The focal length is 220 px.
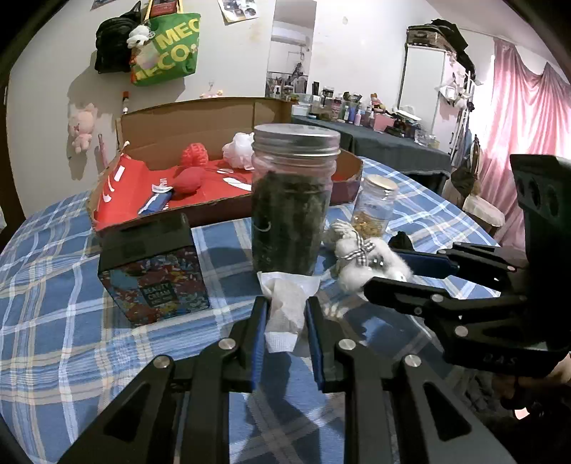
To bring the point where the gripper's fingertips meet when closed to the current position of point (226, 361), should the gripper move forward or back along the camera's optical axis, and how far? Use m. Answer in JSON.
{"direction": "back", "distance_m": 0.058}

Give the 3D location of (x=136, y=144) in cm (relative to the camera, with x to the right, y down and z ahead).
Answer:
(-29.6, -20.4, 32.2)

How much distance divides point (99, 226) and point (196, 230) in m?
0.113

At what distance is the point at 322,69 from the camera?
1.117 m

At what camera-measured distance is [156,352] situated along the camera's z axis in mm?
123

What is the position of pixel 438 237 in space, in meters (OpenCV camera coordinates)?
(0.236, -0.016, 0.279)

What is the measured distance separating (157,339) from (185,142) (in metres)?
0.393

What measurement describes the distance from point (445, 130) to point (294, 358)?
7.226 ft

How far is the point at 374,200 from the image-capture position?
0.211 metres

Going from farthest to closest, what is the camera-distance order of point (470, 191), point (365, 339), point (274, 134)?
point (470, 191)
point (365, 339)
point (274, 134)

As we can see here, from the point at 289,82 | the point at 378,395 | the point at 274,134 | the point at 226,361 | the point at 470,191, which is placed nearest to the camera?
the point at 378,395

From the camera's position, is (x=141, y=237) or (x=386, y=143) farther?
(x=386, y=143)

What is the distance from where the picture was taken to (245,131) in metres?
0.427

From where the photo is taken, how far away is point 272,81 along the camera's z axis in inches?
41.69

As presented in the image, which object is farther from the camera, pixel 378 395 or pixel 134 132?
pixel 134 132

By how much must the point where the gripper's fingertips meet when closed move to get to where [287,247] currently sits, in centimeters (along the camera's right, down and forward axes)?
(0.1, -3.5, 2.8)

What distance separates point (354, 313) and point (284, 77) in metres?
1.440

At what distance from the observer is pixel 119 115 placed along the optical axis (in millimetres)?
745

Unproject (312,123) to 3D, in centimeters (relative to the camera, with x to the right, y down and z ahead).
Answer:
(13.1, -62.8, 97.4)

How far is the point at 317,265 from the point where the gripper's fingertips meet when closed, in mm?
90

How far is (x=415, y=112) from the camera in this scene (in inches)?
55.92

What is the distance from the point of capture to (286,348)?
10.2cm

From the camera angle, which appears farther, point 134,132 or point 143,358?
point 134,132

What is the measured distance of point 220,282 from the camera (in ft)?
0.610

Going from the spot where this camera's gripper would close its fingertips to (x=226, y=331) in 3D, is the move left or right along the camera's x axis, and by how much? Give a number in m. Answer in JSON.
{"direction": "left", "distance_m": 0.043}

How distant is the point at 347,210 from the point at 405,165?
1.018 m

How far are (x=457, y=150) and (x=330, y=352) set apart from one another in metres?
2.450
